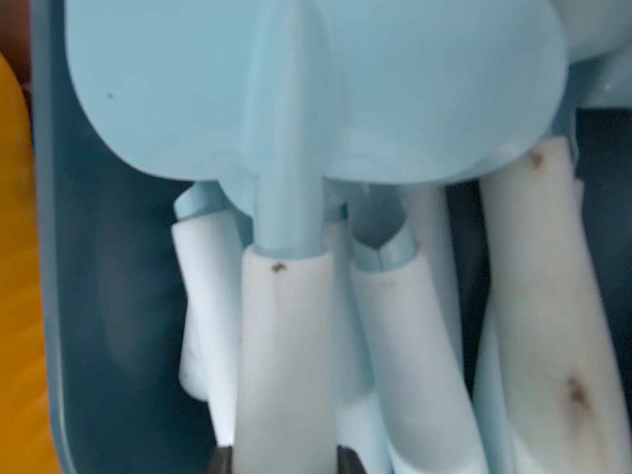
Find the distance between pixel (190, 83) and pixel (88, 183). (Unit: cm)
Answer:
Estimated: 4.6 cm.
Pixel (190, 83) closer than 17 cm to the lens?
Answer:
yes
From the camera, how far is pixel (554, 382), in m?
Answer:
It's roughly 0.091 m from the lens.
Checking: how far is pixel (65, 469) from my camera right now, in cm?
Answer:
I'd say 10.8 cm.
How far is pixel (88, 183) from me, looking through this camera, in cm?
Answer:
Looks like 9.9 cm.
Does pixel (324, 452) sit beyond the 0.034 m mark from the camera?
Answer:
yes
